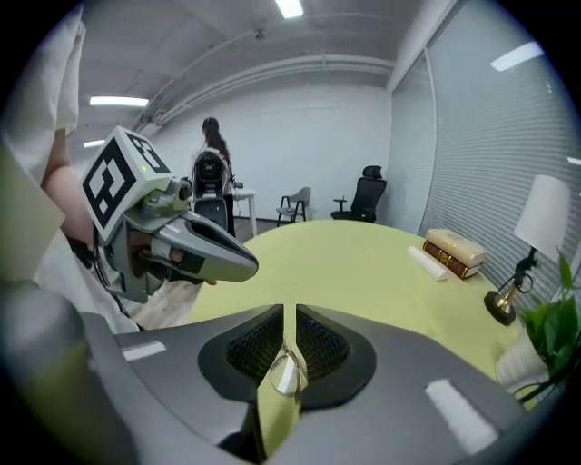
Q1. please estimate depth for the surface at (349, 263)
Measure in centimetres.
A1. Roughly 37.5 cm from the viewpoint.

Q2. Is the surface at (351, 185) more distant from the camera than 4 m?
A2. No.

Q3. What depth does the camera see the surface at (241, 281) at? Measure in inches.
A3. The surface at (241, 281) sits about 5.4 in away.

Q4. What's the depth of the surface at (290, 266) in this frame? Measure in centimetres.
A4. Its depth is about 36.9 cm.

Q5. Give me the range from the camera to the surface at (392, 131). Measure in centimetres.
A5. 139.9 cm or so.

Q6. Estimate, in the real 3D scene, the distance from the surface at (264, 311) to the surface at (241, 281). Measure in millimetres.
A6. Close to 57 mm.

